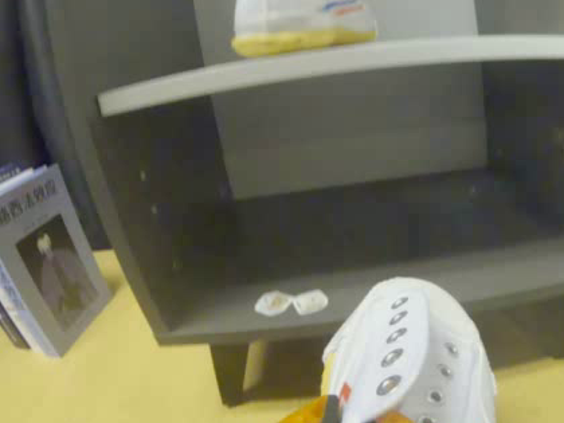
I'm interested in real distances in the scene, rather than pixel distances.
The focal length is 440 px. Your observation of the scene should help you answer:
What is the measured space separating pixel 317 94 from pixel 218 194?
0.182 metres

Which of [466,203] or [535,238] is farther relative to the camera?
[466,203]

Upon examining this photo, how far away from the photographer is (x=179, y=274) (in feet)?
1.204

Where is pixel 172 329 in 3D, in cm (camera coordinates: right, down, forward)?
(-8.9, 10.5, 33.0)

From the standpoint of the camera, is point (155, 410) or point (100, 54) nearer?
point (100, 54)

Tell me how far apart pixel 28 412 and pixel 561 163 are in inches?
25.63

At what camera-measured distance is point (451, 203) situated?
452mm

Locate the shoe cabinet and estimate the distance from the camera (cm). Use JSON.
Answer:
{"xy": [316, 63], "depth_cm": 24.3}

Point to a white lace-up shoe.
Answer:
(410, 367)

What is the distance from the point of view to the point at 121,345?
51.8 cm

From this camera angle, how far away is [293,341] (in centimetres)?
46.1

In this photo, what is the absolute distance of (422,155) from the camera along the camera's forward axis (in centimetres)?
54.6

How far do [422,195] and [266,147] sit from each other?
0.678 ft

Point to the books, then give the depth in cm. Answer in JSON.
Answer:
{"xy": [26, 255], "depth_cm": 48.9}

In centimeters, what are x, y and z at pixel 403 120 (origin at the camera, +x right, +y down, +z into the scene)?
(14.9, -13.3, 52.7)

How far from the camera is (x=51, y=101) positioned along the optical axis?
74.6 centimetres

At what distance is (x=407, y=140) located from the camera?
21.25 inches

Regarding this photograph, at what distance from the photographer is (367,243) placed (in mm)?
406

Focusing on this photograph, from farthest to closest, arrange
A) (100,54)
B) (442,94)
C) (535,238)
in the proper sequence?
(442,94) > (535,238) > (100,54)

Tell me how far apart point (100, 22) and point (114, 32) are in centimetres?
2.2
